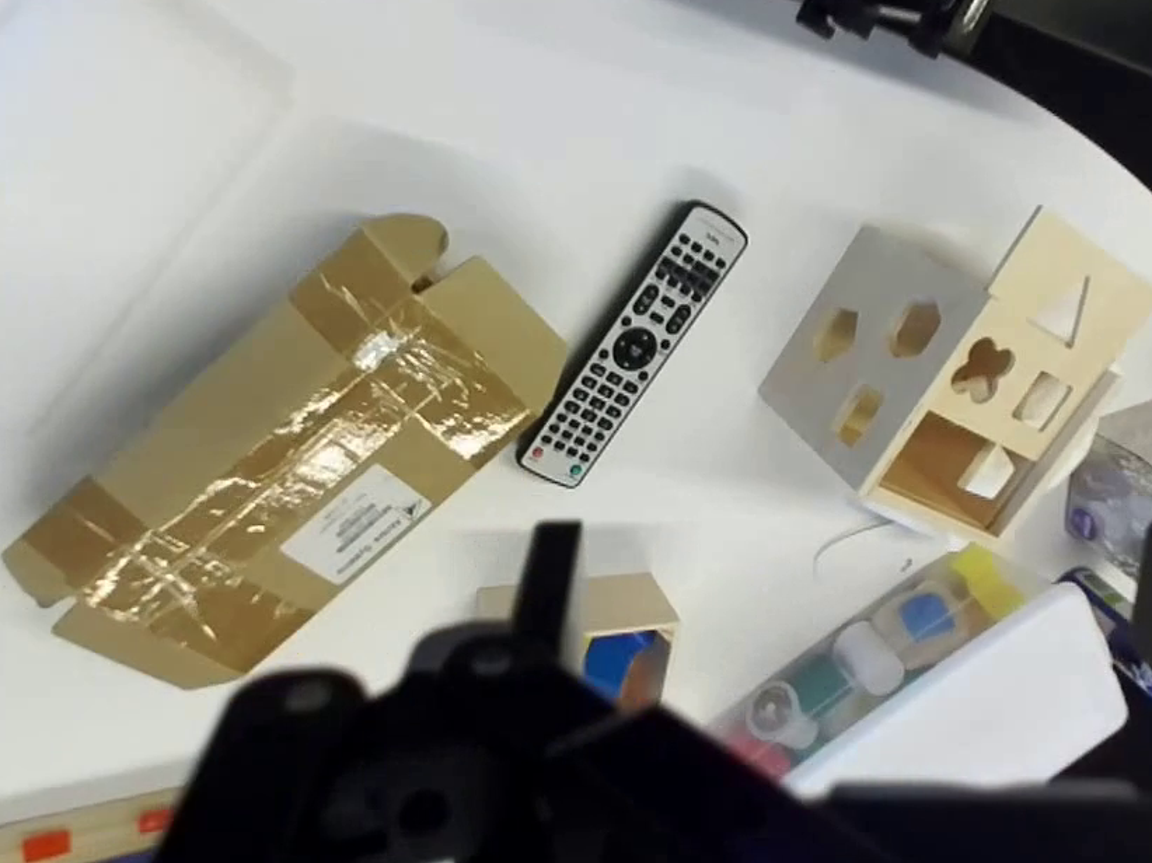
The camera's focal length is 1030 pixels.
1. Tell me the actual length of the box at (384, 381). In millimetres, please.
About 307 millimetres.
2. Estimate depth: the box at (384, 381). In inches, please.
22.2 inches, roughly.
